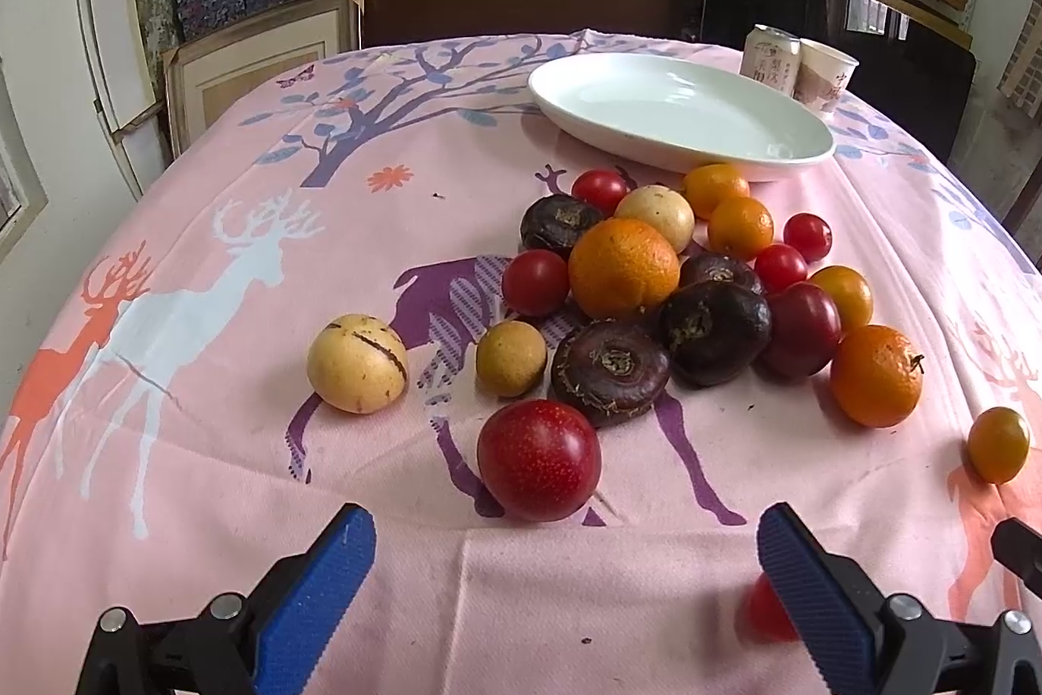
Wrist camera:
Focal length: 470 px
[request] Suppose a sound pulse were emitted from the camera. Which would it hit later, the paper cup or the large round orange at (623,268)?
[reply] the paper cup
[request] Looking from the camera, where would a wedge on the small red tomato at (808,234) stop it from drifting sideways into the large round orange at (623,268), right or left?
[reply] left
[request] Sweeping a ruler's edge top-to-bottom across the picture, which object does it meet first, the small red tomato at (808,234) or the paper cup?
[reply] the paper cup
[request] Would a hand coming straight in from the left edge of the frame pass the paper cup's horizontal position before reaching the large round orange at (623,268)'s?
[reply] no
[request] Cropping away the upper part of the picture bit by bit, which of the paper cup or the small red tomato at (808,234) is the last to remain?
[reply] the small red tomato
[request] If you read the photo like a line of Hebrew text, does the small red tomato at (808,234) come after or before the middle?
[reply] before
